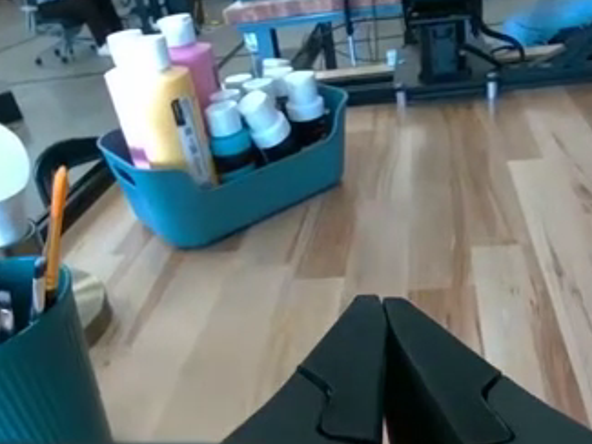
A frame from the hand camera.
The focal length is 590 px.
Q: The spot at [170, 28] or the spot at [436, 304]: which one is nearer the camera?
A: spot at [436, 304]
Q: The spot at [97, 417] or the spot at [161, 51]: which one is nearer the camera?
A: spot at [97, 417]
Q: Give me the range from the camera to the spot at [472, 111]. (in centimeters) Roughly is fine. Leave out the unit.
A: 65
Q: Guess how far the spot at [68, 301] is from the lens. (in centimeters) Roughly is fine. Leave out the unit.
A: 26
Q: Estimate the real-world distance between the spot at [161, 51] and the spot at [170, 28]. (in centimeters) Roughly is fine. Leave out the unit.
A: 7
